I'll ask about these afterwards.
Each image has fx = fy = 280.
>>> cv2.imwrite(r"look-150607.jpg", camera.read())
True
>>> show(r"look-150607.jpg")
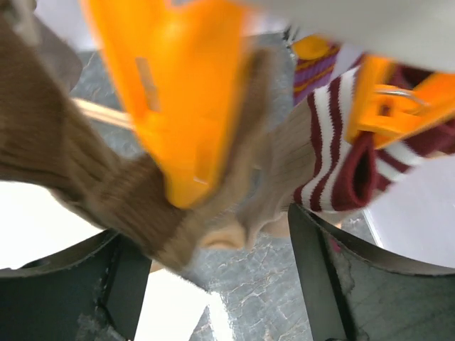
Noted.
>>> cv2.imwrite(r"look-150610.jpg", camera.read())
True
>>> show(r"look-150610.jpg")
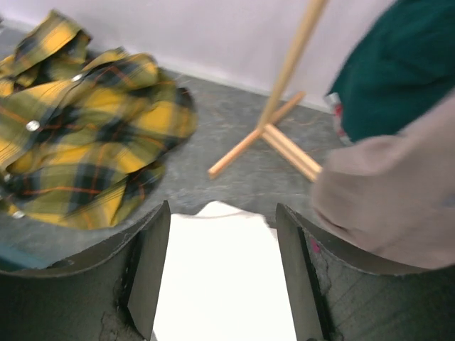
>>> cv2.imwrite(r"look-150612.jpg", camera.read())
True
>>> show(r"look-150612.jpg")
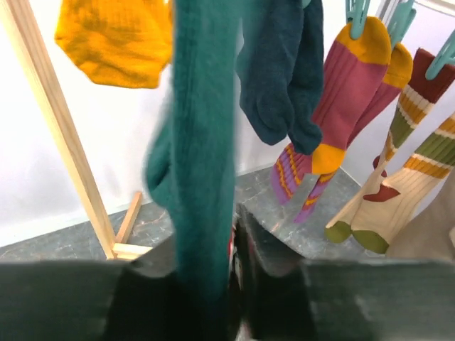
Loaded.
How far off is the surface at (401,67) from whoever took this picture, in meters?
roughly 0.285 meters
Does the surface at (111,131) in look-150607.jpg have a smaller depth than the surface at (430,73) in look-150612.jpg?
no
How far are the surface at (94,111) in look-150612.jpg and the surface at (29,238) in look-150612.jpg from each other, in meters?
roughly 0.265 meters
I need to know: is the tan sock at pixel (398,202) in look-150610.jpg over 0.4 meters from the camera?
no
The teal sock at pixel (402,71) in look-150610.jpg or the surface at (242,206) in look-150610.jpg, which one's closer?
the teal sock at pixel (402,71) in look-150610.jpg
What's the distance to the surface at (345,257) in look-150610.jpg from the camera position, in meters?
roughly 0.077 meters
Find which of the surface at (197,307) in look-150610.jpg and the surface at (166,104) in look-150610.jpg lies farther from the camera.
the surface at (166,104) in look-150610.jpg
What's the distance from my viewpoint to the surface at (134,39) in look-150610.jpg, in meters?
roughly 0.574 meters
